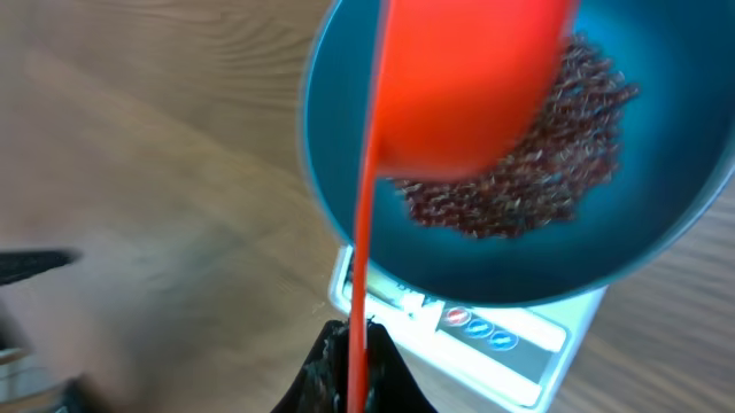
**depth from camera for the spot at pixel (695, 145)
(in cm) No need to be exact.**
Roughly 13 cm

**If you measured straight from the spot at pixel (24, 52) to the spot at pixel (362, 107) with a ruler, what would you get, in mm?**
Roughly 724 mm

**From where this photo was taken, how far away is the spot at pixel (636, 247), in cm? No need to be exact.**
Roughly 12 cm

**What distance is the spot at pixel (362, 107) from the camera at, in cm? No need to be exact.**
Roughly 21 cm

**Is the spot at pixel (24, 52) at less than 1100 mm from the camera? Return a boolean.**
True

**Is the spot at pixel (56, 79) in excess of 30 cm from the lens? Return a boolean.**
True

